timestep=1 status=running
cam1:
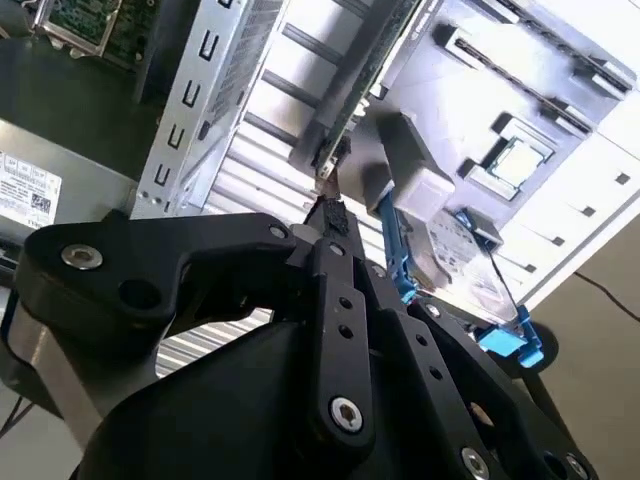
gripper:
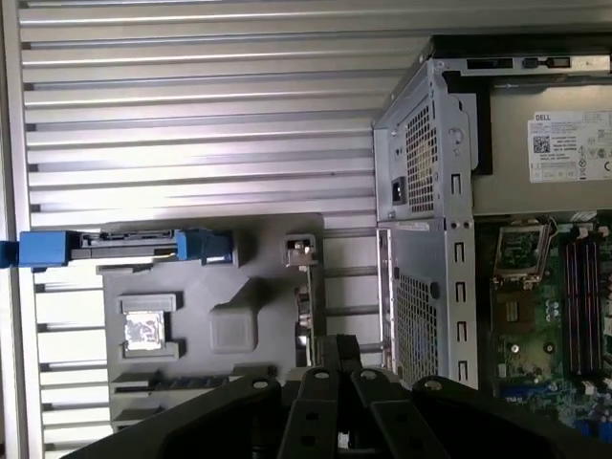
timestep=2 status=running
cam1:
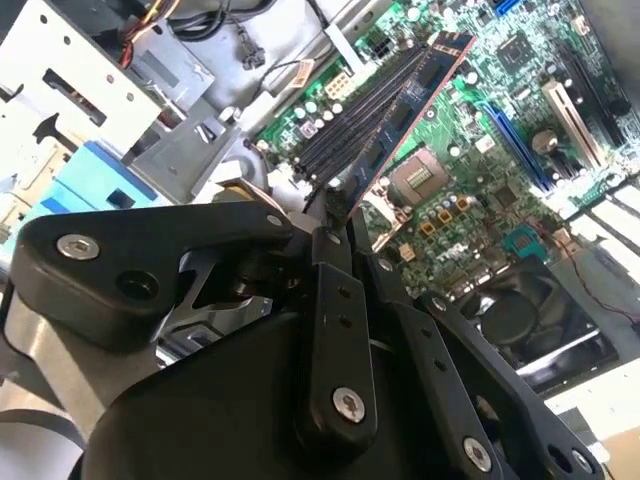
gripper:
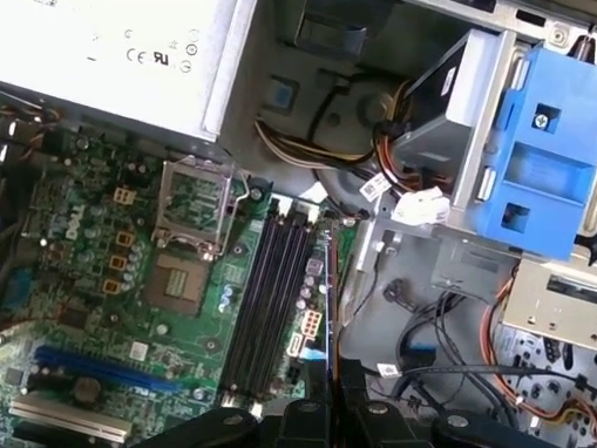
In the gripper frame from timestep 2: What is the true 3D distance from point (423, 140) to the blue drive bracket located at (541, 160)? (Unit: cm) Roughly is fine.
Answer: 7 cm.
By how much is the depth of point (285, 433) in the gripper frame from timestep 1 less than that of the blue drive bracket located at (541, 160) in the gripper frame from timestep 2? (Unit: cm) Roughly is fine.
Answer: 12 cm.
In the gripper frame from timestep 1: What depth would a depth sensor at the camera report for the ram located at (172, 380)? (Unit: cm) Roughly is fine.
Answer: 37 cm.
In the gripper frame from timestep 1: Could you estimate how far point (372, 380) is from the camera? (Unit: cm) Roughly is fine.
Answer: 11 cm.
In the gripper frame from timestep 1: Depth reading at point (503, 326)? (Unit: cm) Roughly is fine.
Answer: 37 cm.
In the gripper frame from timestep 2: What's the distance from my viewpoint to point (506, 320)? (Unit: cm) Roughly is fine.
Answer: 20 cm.
